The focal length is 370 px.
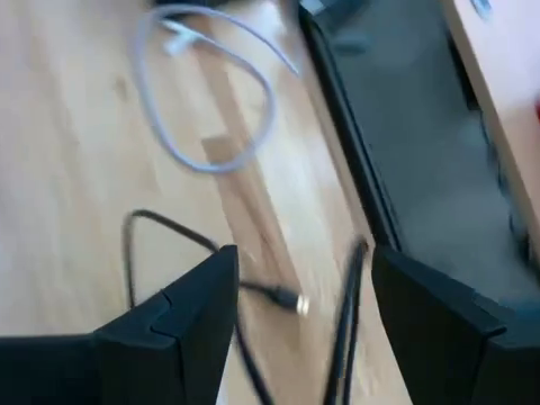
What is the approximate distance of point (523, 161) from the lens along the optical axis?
0.685m

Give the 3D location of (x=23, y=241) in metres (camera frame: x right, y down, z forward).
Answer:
(-0.159, 0.025, 0.238)

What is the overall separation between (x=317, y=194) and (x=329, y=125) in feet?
0.258

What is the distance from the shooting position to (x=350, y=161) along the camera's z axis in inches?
15.03

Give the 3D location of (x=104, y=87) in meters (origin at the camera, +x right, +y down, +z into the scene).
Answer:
(-0.128, -0.089, 0.284)

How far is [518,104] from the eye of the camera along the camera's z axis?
0.716 metres

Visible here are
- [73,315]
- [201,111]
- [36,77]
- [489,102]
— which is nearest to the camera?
[73,315]

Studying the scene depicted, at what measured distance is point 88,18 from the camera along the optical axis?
11.37 inches

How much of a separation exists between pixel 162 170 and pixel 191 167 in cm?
2.4

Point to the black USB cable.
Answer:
[266, 291]

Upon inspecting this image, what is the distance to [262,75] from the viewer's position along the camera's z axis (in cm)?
35.7

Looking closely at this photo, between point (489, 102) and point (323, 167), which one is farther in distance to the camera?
point (489, 102)

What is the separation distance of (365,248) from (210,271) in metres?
0.310

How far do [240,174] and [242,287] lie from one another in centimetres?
9.6

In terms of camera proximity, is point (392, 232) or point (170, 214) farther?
point (392, 232)

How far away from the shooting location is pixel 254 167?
33.1 centimetres

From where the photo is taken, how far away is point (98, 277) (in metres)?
0.254

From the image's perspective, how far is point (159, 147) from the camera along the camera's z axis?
0.294 metres
